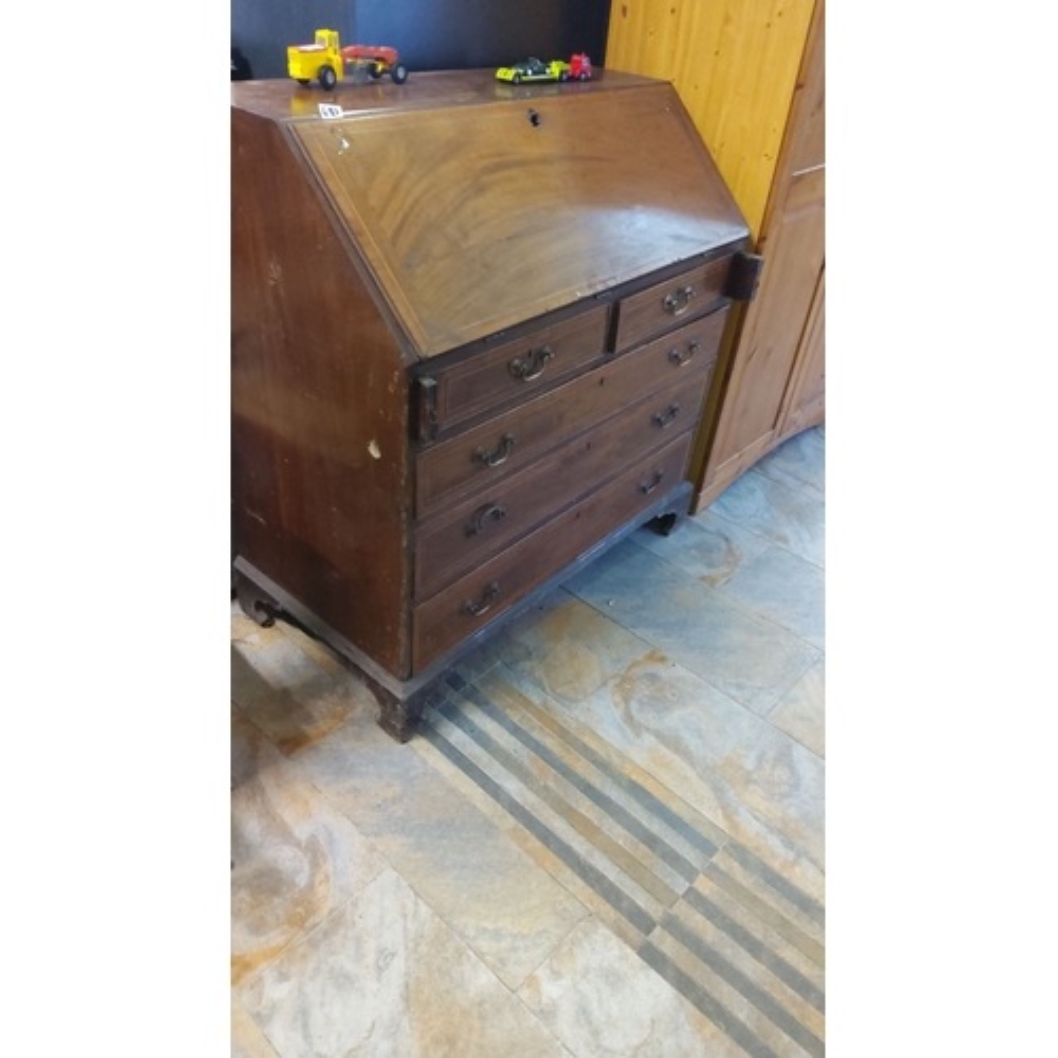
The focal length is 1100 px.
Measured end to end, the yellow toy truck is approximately 0.21 m.
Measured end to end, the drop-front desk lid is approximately 0.88 m.
